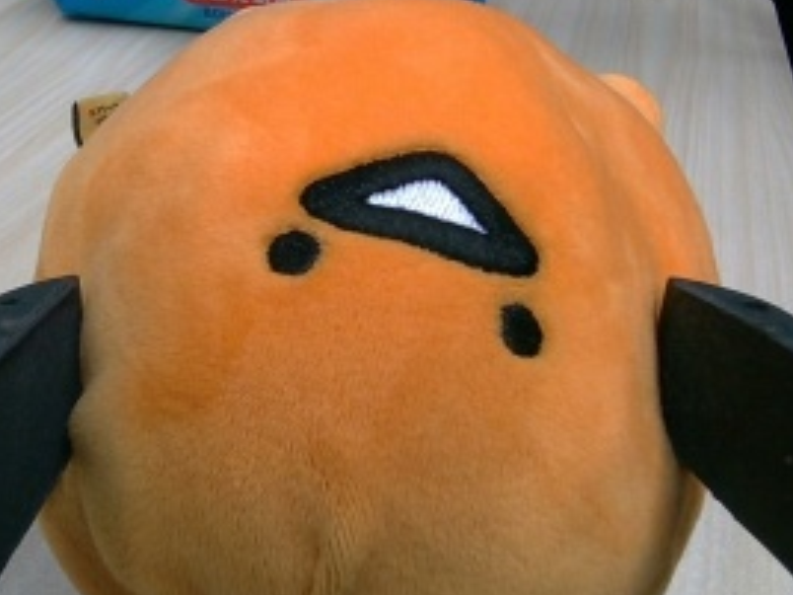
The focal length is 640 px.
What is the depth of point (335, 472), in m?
0.071
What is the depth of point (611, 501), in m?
0.071
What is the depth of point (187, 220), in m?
0.077
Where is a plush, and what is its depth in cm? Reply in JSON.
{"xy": [350, 398], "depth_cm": 7.2}
